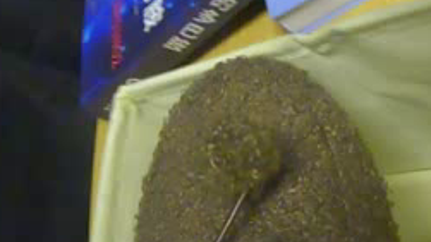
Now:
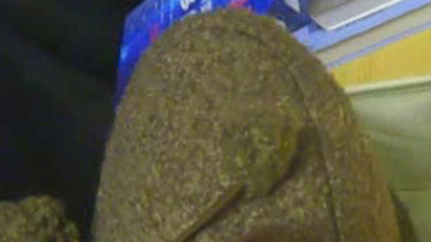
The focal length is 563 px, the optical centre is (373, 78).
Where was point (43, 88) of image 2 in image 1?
[14, 90]
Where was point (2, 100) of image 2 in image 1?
out of view
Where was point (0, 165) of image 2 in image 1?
out of view
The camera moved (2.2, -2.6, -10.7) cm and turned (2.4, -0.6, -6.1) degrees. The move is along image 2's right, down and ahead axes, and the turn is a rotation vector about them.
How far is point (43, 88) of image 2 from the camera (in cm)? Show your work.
Same point in image 1: (14, 90)
Lens distortion: too large to triangulate
Estimated depth ≈ 85.3 cm
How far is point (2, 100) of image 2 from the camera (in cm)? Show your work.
Same point in image 1: out of view, so can't triangulate
Estimated depth ≈ 78.3 cm
